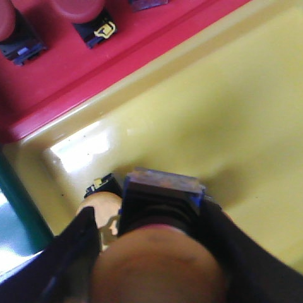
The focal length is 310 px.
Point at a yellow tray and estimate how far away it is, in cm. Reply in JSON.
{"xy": [249, 126], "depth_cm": 29.2}
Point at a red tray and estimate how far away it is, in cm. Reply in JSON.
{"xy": [60, 83], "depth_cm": 28.4}
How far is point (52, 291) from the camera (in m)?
0.065
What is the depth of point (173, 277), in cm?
7.6
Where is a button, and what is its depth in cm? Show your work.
Pixel: (160, 268)
Opposite edges: (96, 263), (218, 263)
Size in pixels = 218 − 96 = 122 px
Actual size ≈ 3.0 cm
Depth = focal length × actual size ÷ size in pixels = 310 × 3.0 ÷ 122 = 7.6 cm
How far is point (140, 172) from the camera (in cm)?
13.1
